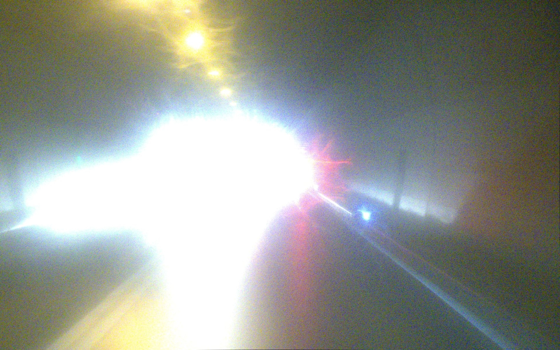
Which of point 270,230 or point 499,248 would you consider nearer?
point 499,248

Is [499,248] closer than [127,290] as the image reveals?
No

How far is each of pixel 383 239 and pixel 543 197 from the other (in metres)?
5.71

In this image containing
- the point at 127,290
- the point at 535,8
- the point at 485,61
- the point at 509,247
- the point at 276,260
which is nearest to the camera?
the point at 127,290

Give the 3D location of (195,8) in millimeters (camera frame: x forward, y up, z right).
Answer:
(22665, 3672, -1866)

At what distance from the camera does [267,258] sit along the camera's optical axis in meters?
27.3

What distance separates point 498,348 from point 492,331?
2.92 feet

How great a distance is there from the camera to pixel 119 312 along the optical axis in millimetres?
9768

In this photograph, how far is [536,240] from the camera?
13370 millimetres

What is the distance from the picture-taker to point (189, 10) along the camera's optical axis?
74.2ft

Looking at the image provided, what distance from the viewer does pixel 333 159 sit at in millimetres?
27595

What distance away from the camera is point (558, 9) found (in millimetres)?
12303

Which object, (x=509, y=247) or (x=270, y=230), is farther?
(x=270, y=230)

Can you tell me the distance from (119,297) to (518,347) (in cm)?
458

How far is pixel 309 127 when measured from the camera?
27644 millimetres

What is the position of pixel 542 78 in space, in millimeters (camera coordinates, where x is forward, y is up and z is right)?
(13540, 1258, 3574)

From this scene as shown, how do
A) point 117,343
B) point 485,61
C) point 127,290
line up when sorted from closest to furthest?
1. point 117,343
2. point 127,290
3. point 485,61

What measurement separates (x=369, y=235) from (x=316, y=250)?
8222 mm

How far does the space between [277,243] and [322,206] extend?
160 centimetres

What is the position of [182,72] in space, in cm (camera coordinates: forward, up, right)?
(4047, 399, -386)

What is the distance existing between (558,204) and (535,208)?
1.15 m

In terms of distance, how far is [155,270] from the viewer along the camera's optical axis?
13688 millimetres

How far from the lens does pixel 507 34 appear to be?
1509cm
